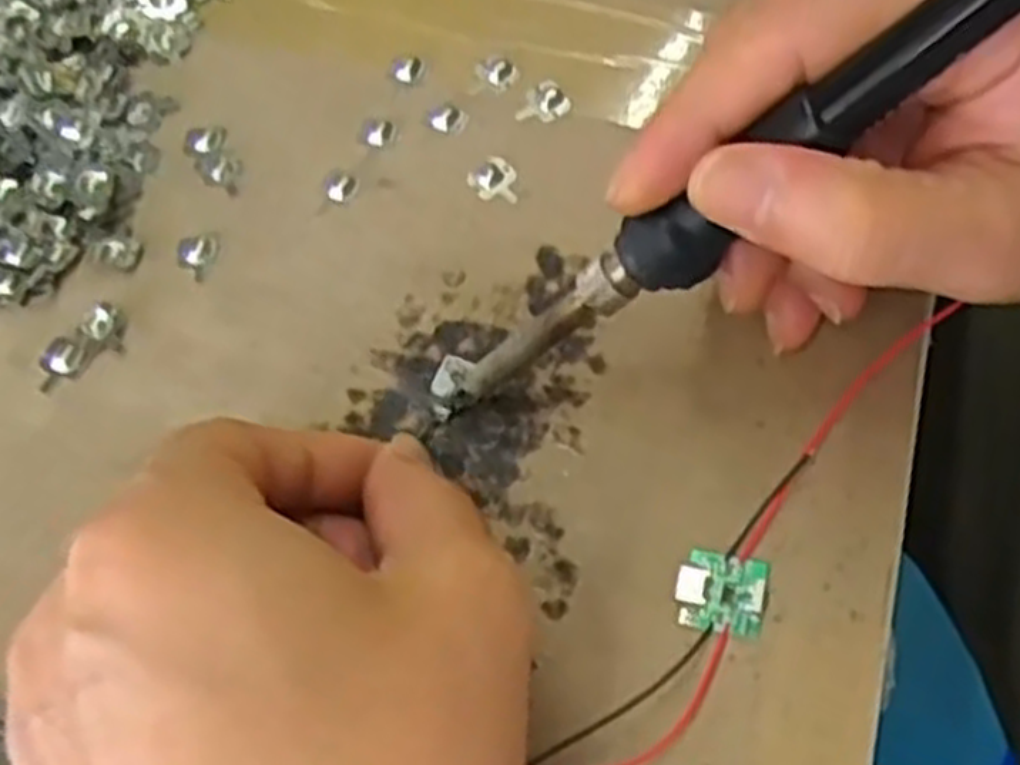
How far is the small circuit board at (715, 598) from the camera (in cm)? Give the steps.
Opposite edges: (673, 593), (768, 593)
True size ≈ 2.1 cm
Apparent size = 768 - 673 = 95 px
Focal length ≈ 1130 px
Distance from the camera = focal length · true size / apparent size = 1130 · 2.1 / 95 = 25.0 cm
